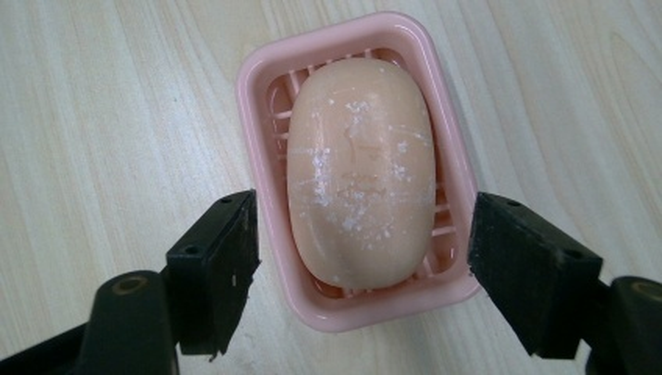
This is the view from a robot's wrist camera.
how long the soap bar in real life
About 9.0 centimeters.

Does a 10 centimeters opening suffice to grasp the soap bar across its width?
Yes.

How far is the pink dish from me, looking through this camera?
About 14.2 centimeters.

